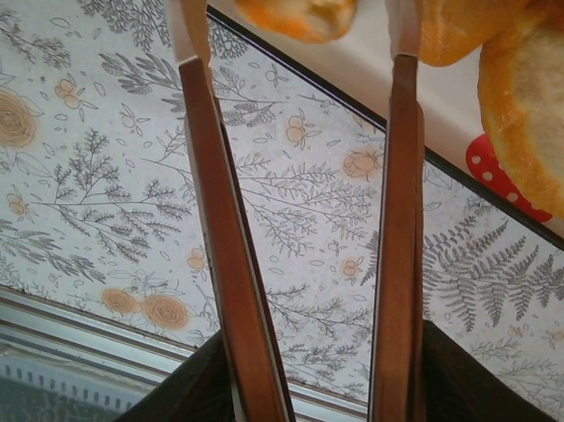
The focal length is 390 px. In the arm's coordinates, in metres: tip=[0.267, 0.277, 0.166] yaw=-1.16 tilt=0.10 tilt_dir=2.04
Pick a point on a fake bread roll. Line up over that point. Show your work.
Fake bread roll: pixel (309, 7)
Going straight down, the gripper lands at: (346, 147)
Offset right in the picture ≈ -0.014 m
Offset up in the picture ≈ 0.075 m
Picture right, in the arm's axes = (cos(yaw), sin(yaw)) = (cos(-1.16), sin(-1.16)) = (0.399, -0.917)
Picture up, in the arm's axes = (-sin(yaw), cos(yaw)) = (0.917, 0.399)
Move = offset right × picture right + offset up × picture up = -0.014 × (0.399, -0.917) + 0.075 × (0.917, 0.399) = (0.063, 0.043) m
Target = tip + move = (0.267, 0.277) + (0.063, 0.043) = (0.330, 0.320) m
Distance to move = √(0.063² + 0.043²) = 0.076 m
Lined up already (within 0.02 m)? 0.076 ≥ 0.02, so no
